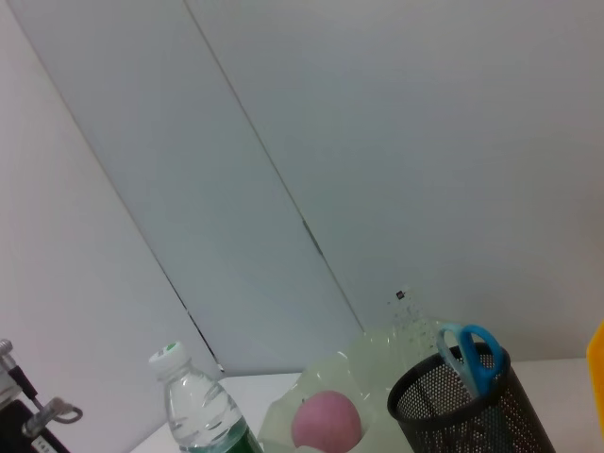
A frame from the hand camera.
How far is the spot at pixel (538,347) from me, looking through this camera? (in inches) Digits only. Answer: 20.7
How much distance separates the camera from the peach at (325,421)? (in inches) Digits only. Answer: 20.7
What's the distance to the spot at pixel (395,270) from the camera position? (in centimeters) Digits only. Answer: 60.4
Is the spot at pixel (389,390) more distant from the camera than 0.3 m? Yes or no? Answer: yes
